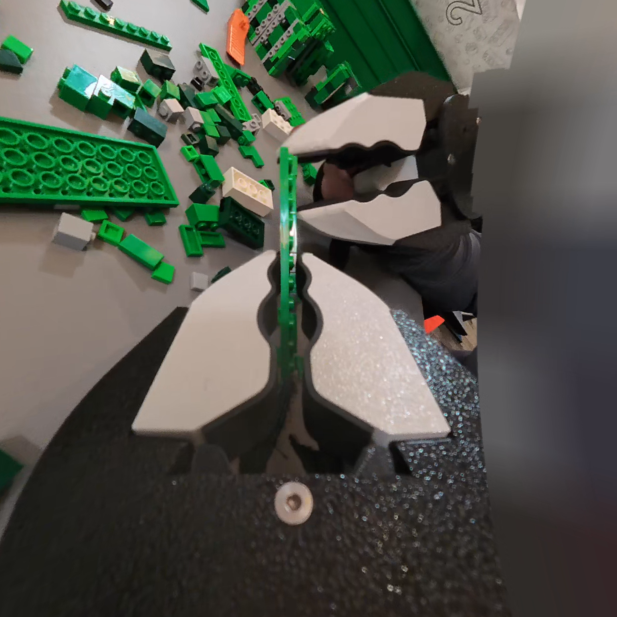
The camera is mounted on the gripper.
In this photo, of the point at 340,416 and the point at 48,278, the one closer to the camera is the point at 340,416.
In this photo, of the point at 118,424 and the point at 419,250, the one closer to the camera is the point at 118,424.
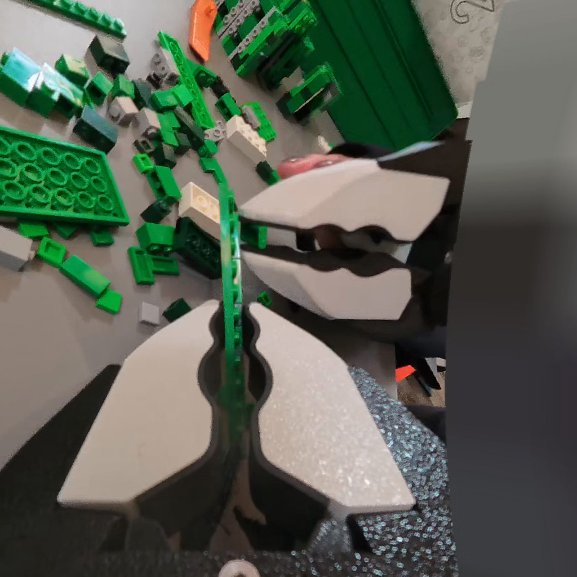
In this photo, of the point at 272,145 and the point at 256,399, the one closer to the camera is the point at 256,399.
In this photo, of the point at 411,270 and the point at 414,90, the one closer to the camera is the point at 411,270.
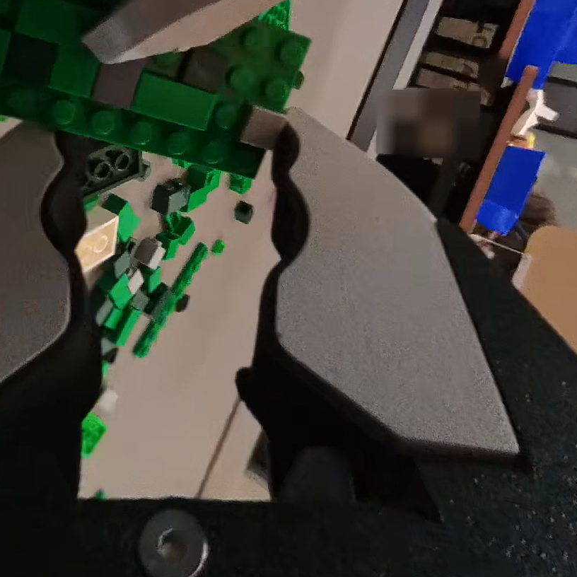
In this photo, of the point at 544,411 and the point at 351,33, the one closer to the camera is the point at 544,411.
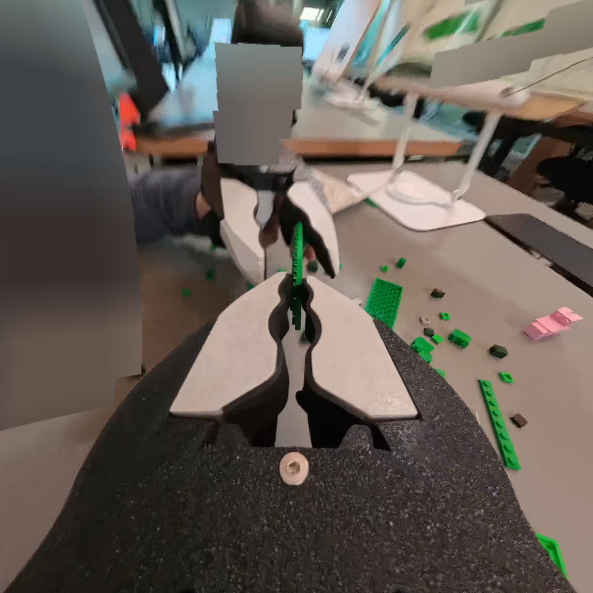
In this photo, of the point at 361,17 and the point at 344,145, the one closer to the camera is the point at 344,145.
